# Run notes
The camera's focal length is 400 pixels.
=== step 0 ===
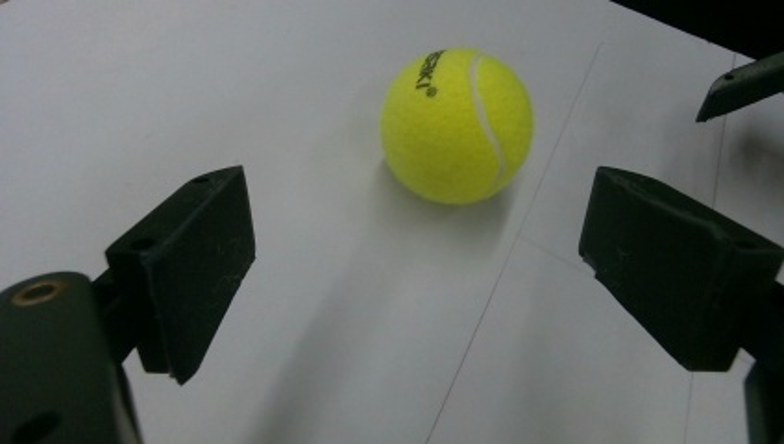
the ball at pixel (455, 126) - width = 6 centimetres
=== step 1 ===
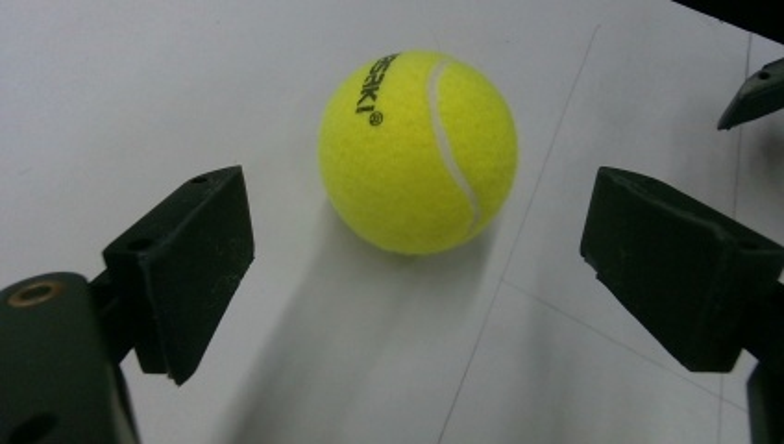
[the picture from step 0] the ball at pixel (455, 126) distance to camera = 15 centimetres
